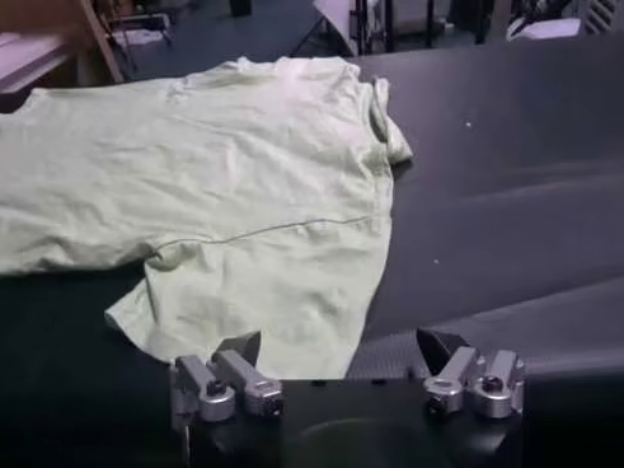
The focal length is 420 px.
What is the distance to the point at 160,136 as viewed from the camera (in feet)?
1.672

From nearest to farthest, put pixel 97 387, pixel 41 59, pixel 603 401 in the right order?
pixel 603 401 < pixel 97 387 < pixel 41 59

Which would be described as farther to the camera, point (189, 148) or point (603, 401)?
point (189, 148)

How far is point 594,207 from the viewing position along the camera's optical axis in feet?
1.070

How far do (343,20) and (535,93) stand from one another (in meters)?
2.924

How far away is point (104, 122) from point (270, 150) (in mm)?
273

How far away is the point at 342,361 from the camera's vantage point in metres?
0.247

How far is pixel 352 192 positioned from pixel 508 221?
13.0 centimetres

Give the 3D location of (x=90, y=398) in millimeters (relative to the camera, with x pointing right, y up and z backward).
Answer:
(-133, -99, -251)

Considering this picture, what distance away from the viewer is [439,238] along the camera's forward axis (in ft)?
1.054

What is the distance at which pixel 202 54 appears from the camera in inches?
148.64

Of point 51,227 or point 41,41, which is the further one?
point 41,41

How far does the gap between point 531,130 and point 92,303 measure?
1.442 ft

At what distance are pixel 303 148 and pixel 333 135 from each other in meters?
0.037

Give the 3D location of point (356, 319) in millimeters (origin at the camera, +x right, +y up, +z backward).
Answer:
(29, -55, -267)

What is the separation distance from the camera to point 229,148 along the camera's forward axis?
0.462 meters

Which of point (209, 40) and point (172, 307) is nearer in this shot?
point (172, 307)

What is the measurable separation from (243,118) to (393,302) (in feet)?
1.101

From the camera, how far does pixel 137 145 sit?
1.635 ft

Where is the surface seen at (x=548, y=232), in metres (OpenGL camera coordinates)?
(0.179, 0.001, -0.311)

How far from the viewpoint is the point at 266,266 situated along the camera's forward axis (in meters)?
0.315

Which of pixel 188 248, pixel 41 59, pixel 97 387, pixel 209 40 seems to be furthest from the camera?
pixel 209 40

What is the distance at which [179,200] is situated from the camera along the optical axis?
39.6 centimetres
